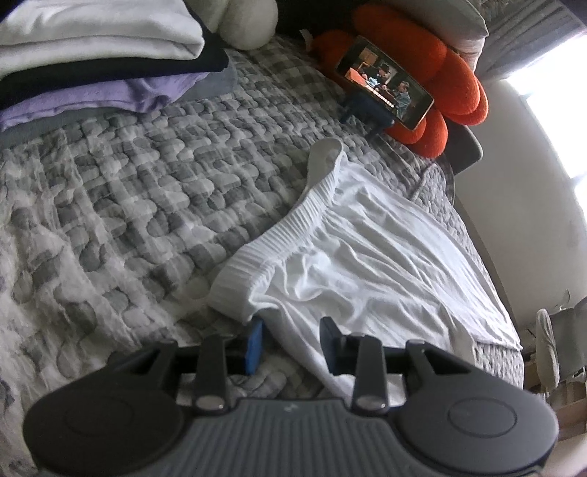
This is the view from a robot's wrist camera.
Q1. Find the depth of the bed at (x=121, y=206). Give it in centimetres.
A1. I'd say 14.9 cm.

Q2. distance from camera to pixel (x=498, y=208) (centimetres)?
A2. Roughly 170.0 cm from the viewpoint.

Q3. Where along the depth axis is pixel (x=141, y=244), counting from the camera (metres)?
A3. Roughly 0.148 m.

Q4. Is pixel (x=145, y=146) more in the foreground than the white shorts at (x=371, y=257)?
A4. Yes

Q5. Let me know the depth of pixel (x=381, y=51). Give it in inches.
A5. Pixel (x=381, y=51) sits about 12.0 in away.

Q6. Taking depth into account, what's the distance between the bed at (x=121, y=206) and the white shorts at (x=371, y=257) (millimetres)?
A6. Close to 206 mm.

